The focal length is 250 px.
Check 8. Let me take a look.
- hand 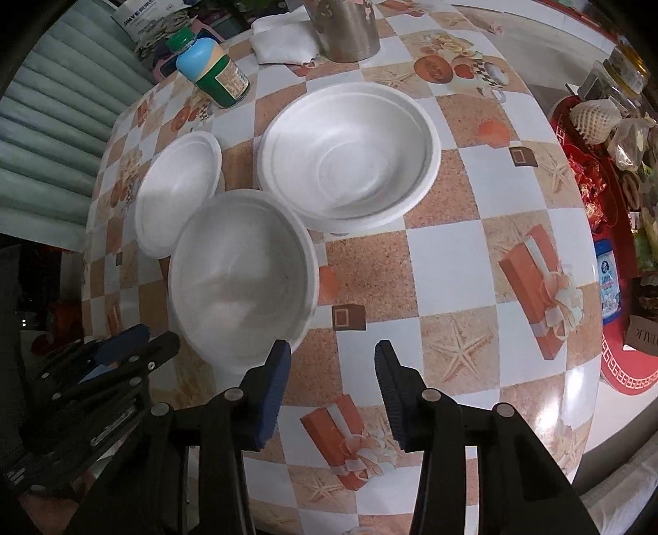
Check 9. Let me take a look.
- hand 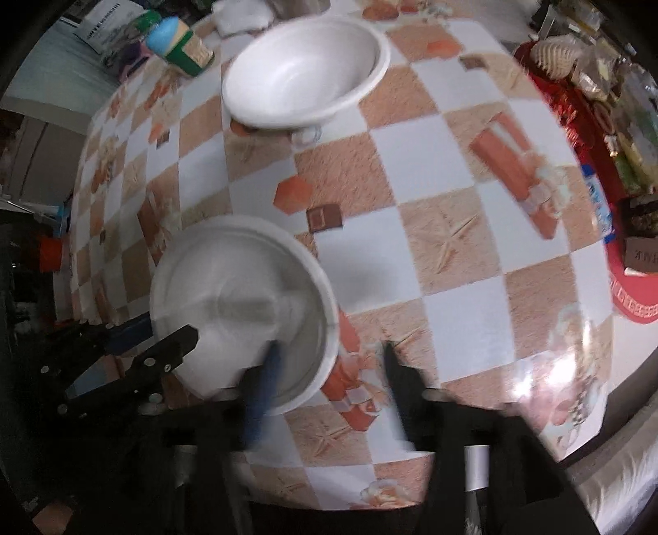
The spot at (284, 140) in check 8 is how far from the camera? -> 17.4 cm
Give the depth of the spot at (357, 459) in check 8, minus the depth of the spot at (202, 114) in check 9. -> -3.3 cm
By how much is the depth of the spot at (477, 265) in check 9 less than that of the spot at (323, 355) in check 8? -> 3.9 cm
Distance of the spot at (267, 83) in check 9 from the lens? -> 17.0 cm
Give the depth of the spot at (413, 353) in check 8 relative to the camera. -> 17.5 cm
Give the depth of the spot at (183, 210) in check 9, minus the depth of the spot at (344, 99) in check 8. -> 4.5 cm
